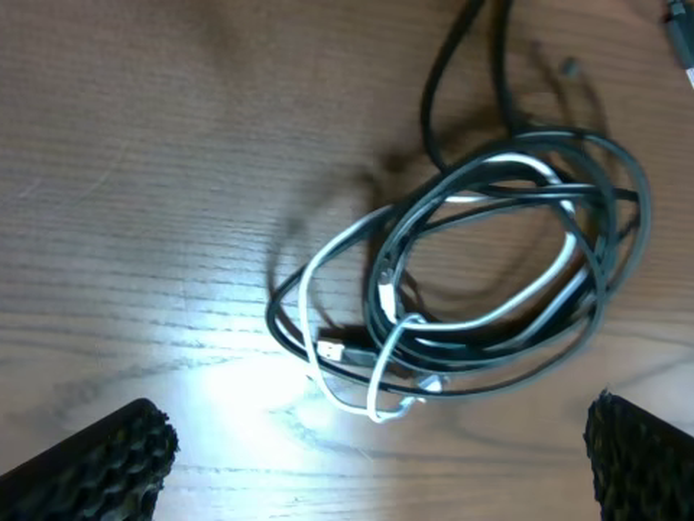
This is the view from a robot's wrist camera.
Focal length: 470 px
**Question:** Would you say the surface at (570, 465) or the surface at (427, 301) is farther from the camera?
**Answer:** the surface at (570, 465)

**Question:** The surface at (58, 213) — depth (cm)? Round it.
**Answer:** 20cm

**Question:** Kindly provide the distance between the surface at (427, 301) and the surface at (58, 213). Measure in cm. Round it.
**Answer:** 17cm

**Question:** Is the surface at (81, 323) further back in the scene than the surface at (151, 49)?
**Answer:** yes

**Question:** In this picture, how far from the camera is the surface at (392, 339) (cm)? Round it.
**Answer:** 21cm

**Question:** What's the camera depth reading for the surface at (281, 152) (cm)? Round it.
**Answer:** 21cm

**Question:** How far do you reckon the surface at (281, 152) is from the surface at (151, 49) (cm)? Round it.
**Answer:** 6cm

